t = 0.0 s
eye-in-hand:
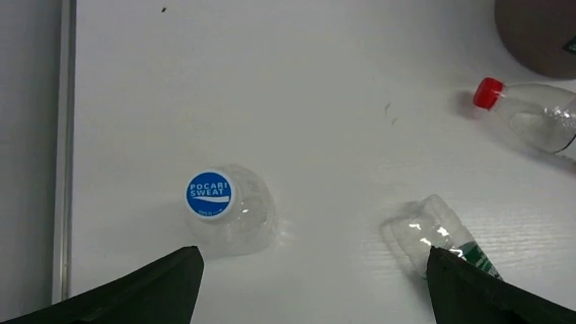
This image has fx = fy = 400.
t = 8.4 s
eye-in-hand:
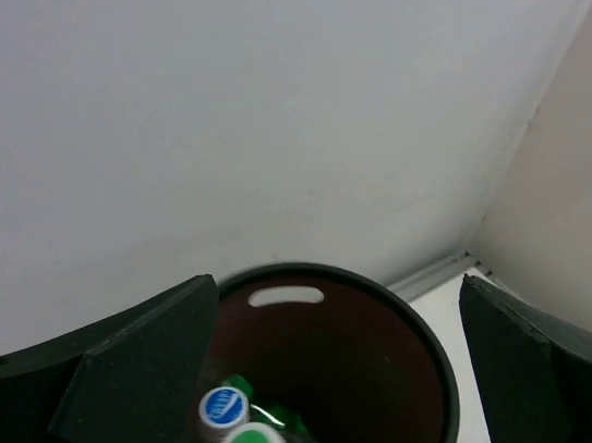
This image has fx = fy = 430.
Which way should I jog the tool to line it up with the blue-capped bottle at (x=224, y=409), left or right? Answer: left
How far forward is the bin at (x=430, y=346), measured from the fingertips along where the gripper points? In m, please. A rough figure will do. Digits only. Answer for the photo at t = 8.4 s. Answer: 0.06
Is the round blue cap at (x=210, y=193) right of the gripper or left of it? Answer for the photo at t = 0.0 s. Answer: left
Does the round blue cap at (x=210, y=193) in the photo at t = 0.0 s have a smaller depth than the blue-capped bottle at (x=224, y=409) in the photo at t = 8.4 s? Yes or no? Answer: yes
